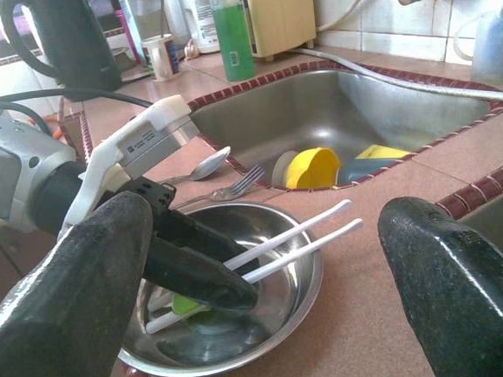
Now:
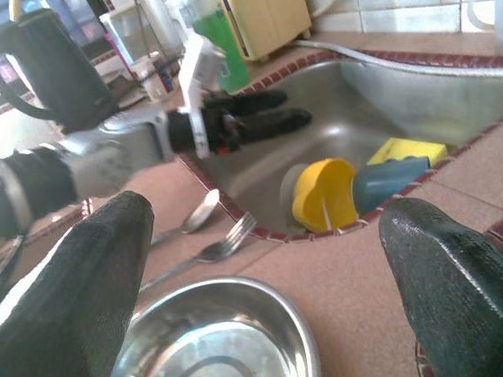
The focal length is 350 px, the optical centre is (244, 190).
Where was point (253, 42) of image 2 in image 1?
[263, 41]
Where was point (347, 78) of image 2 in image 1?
[342, 87]
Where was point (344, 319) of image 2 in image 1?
[337, 243]
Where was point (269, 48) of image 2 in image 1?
[276, 49]
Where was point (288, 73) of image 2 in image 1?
[290, 74]
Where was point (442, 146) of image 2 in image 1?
hidden
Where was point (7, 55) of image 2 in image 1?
[23, 7]
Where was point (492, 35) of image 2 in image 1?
[469, 67]
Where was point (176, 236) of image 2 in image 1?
[185, 181]
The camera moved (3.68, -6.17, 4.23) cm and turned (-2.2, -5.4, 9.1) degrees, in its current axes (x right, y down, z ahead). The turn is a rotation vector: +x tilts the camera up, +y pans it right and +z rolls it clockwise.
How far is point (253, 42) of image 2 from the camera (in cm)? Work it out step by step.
In image 1: (263, 41)
Lens distortion: small
With the camera's turn undone = (263, 41) rotated by (2.2, 5.4, -9.1) degrees = (271, 20)
Shift in y = 20 - 42 = -22 px
Pixels from centre = 20 - 190 = -170 px
Depth = (focal length * move down - pixels from centre * move ahead) / shift = (350 * (-6.17) - (-170) * 4.23) / (-22) = (-2159.5 - (-719.1)) / (-22) = -1440.4 / (-22) = 65.5 cm
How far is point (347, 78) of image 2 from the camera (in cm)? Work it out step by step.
In image 1: (342, 87)
Lens distortion: small
With the camera's turn undone = (342, 87) rotated by (2.2, 5.4, -9.1) degrees = (360, 51)
Shift in y = 51 - 78 = -27 px
Pixels from centre = 51 - 190 = -139 px
Depth = (focal length * move down - pixels from centre * move ahead) / shift = (350 * (-6.17) - (-139) * 4.23) / (-27) = (-2159.5 - (-587.97)) / (-27) = -1571.53 / (-27) = 58.2 cm
